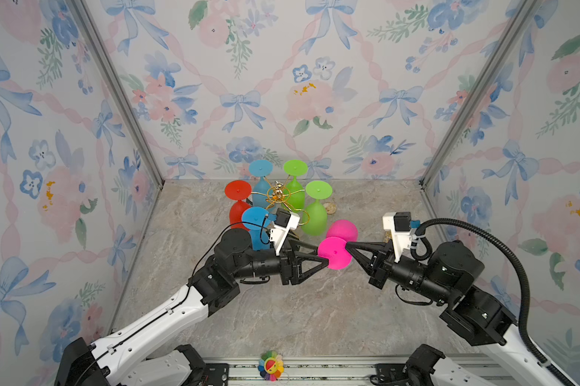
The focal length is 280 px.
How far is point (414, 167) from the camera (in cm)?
122.1
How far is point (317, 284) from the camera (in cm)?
93.1
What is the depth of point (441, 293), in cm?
49.8
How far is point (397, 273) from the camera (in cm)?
53.4
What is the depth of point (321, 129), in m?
1.073
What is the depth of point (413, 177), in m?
1.271
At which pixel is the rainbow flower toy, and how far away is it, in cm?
(271, 366), 76.8 cm
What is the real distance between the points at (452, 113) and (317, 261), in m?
0.849
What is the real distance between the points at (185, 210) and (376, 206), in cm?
78.9
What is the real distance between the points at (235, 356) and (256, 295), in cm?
18.8
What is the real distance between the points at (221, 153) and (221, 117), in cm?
17.3
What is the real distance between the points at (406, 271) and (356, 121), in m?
0.692
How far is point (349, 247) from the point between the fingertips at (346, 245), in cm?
0.8
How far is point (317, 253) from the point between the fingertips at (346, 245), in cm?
7.0
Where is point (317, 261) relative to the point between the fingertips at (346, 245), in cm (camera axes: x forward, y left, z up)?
-2.7, 6.8, -3.0
